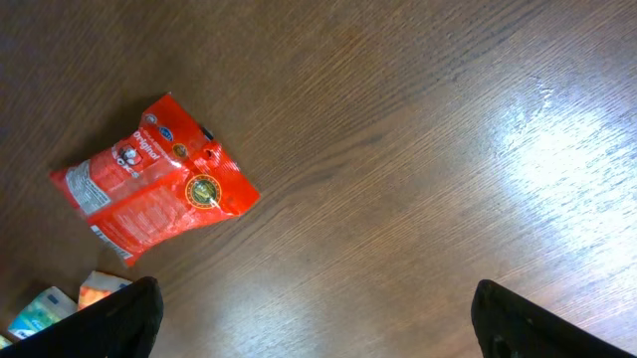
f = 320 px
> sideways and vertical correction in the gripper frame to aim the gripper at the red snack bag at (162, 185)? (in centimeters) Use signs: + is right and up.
[-12.2, -4.0]
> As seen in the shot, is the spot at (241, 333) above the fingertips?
no
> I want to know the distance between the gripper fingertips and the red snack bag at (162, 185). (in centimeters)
20.3
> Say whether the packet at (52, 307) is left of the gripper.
yes
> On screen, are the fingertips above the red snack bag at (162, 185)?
no
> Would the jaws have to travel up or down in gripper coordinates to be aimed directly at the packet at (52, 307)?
down
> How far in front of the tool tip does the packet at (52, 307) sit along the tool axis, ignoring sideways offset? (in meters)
0.185
